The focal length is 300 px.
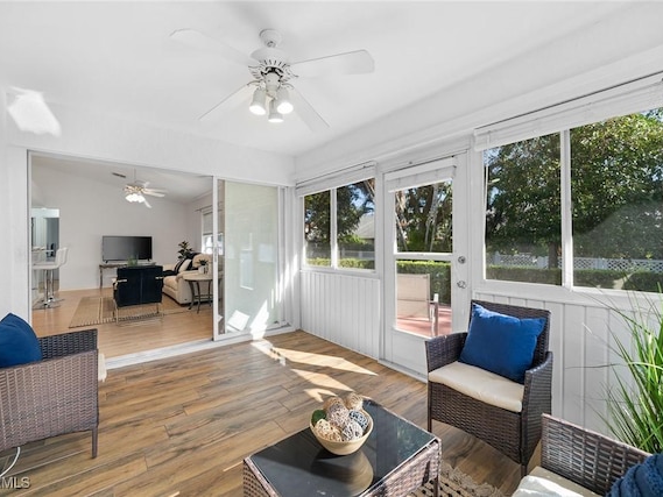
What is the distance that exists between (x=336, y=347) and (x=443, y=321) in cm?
144

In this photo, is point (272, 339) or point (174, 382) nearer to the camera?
point (174, 382)

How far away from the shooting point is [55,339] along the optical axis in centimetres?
207

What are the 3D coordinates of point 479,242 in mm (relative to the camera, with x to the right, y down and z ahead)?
(1161, -43, 2418)

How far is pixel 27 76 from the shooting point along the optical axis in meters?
2.27

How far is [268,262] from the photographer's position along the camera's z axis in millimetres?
4278

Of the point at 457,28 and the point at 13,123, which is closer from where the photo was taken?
the point at 457,28

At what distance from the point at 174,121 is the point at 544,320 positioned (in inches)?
145

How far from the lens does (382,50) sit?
206cm

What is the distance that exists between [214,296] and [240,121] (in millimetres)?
2067

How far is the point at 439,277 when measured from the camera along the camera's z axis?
2.76 metres

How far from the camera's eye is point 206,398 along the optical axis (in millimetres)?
2431

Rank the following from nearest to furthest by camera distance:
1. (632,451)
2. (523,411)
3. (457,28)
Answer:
(632,451) < (523,411) < (457,28)

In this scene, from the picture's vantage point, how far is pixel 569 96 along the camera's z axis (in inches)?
76.1

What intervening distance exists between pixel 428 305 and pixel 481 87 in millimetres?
1856

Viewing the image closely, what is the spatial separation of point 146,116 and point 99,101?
40cm

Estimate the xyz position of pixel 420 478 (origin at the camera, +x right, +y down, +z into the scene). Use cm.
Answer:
(35, 93, 123)

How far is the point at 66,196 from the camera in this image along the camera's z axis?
24.1 feet

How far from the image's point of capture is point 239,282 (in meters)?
3.98

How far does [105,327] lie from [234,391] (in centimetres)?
308

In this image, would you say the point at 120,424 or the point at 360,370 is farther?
the point at 360,370

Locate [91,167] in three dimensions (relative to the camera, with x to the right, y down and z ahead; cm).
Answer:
(-521, -176, 638)

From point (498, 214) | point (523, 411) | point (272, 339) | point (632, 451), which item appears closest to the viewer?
point (632, 451)
